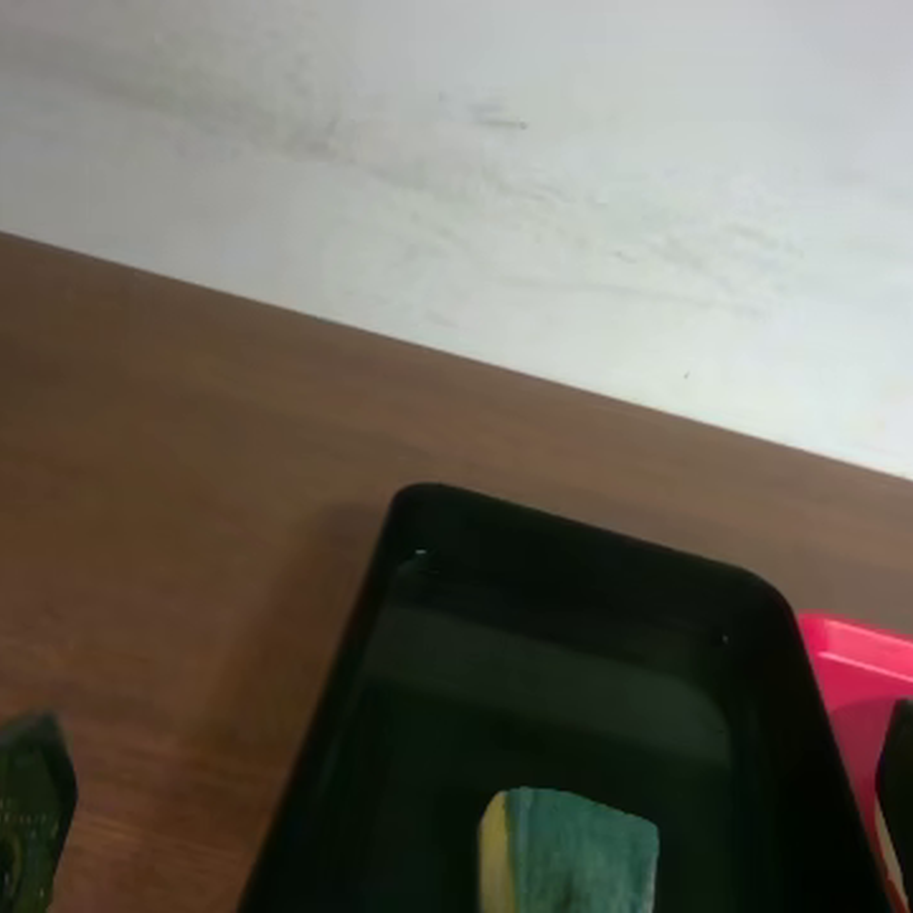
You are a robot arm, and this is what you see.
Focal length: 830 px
Q1. Are my finger tips less than 170 millimeters off from the tray at (x=571, y=660)? Write 1 for yes and 0 for no.
A1. 0

